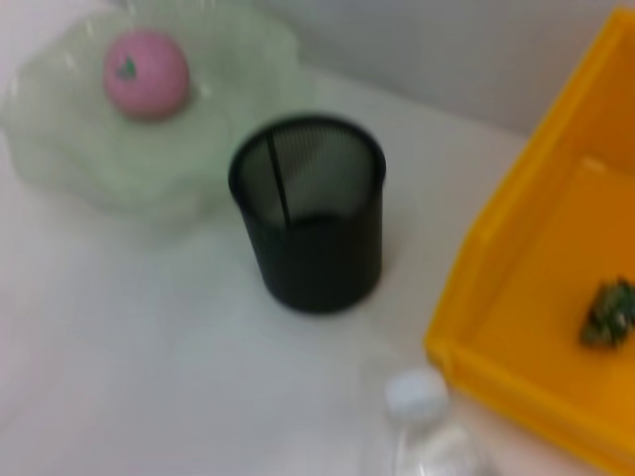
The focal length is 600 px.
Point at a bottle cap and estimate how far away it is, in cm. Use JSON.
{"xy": [417, 392], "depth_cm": 34.1}
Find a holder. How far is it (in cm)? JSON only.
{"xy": [313, 228], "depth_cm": 30.0}
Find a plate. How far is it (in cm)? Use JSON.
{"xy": [60, 130], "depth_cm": 42.3}
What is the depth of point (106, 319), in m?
0.382
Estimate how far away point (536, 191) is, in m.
0.312
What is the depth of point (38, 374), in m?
0.365
